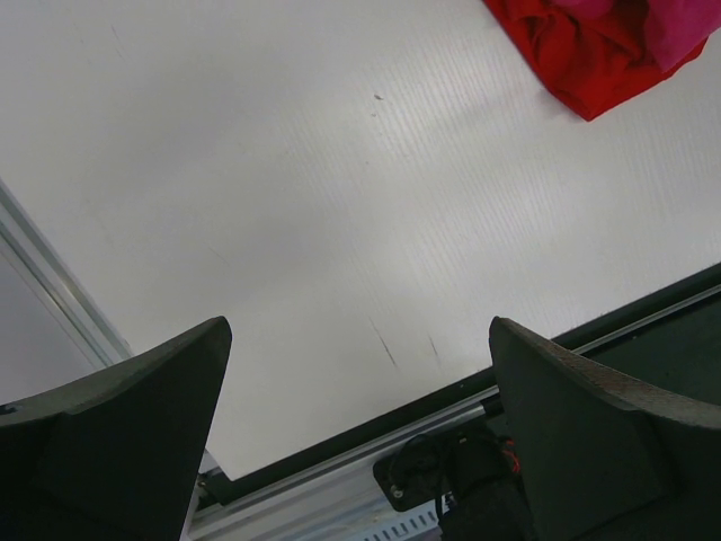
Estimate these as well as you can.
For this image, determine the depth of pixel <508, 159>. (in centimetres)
That's 35.6 centimetres.
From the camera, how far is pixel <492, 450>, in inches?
Close to 17.6 inches.
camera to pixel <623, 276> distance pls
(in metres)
0.401 metres or so.
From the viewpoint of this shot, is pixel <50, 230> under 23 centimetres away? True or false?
false
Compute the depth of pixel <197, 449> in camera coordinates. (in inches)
It's 4.8 inches away.
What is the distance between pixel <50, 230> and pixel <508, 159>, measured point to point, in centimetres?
I'd say 37.5 centimetres.
